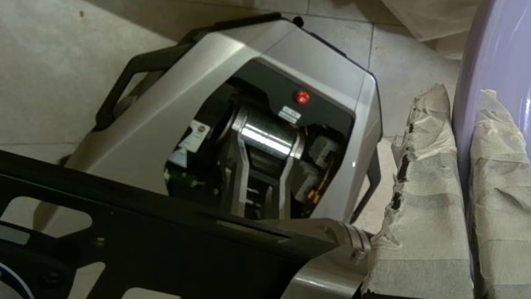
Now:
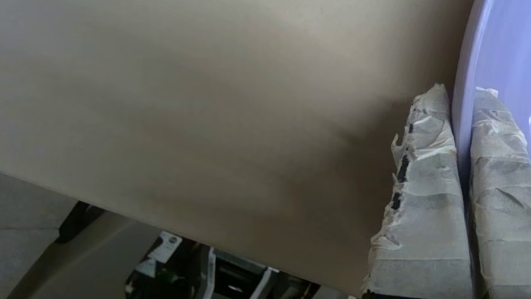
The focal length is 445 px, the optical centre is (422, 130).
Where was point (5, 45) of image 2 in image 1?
out of view
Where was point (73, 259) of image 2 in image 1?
[112, 144]
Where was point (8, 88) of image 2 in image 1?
out of view
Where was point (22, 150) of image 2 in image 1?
out of view
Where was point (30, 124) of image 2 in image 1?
out of view
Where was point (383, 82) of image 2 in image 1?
out of view
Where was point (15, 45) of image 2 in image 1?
out of view
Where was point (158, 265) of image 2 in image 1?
[186, 157]
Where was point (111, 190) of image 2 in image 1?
out of view
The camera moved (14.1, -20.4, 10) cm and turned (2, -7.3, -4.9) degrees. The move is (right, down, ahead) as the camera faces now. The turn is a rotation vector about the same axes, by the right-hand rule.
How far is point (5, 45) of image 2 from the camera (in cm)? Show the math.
In image 1: out of view, so can't triangulate
Depth by eye ≈ 9.7 cm
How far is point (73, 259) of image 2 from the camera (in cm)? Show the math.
In image 1: (112, 144)
Lens distortion: too large to triangulate
Depth by eye ≈ 73.1 cm
